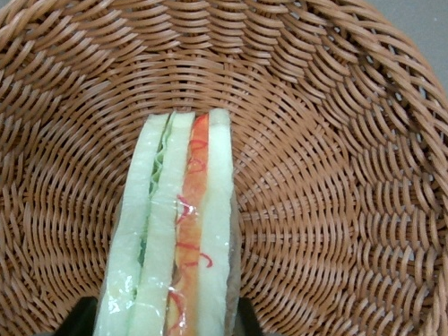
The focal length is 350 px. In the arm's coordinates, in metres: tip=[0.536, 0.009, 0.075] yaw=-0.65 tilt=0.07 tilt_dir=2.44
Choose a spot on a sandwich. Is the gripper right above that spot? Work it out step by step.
Sandwich: at (171, 277)
Where the gripper would land: (167, 311)
Gap right in the picture ~ 0.006 m
Gap up in the picture ~ 0.027 m
Picture right, in the arm's axes = (cos(yaw), sin(yaw)) = (cos(-0.65), sin(-0.65)) = (0.796, -0.605)
Picture up, in the arm's axes = (-sin(yaw), cos(yaw)) = (0.605, 0.796)
Move = gap right * picture right + gap up * picture up = 0.006 * (0.796, -0.605) + 0.027 * (0.605, 0.796) = (0.021, 0.018) m
New position = tip + move = (0.536, 0.009) + (0.021, 0.018) = (0.557, 0.027) m
Length of the move = sqrt(0.021**2 + 0.018**2) = 0.028 m
Lined up (within 0.02 m)? 0.028 >= 0.02, so no
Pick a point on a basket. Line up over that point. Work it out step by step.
Basket: at (334, 159)
Where the gripper would land: (167, 311)
Gap right in the picture ~ 0.093 m
Gap up in the picture ~ 0.068 m
Picture right, in the arm's axes = (cos(yaw), sin(yaw)) = (cos(-0.65), sin(-0.65)) = (0.796, -0.605)
Picture up, in the arm's axes = (-sin(yaw), cos(yaw)) = (0.605, 0.796)
Move = gap right * picture right + gap up * picture up = 0.093 * (0.796, -0.605) + 0.068 * (0.605, 0.796) = (0.115, -0.002) m
New position = tip + move = (0.536, 0.009) + (0.115, -0.002) = (0.651, 0.007) m
Length of the move = sqrt(0.115**2 + (-0.002)**2) = 0.115 m
Already lined up (within 0.02 m)? 0.115 >= 0.02, so no
